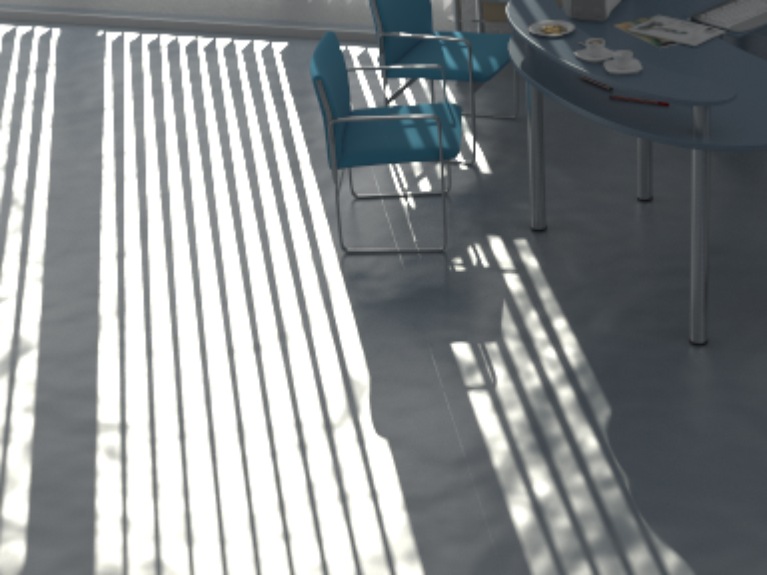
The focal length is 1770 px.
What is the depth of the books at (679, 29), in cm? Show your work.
Edge pixels: (626, 28), (721, 35)
Actual size ≈ 34.9 cm
Size in pixels = sqrt((721 - 626)^2 + (35 - 28)^2) = 95 px
Depth = focal length * actual size / size in pixels = 1770 * 34.9 / 95 = 650.2 cm
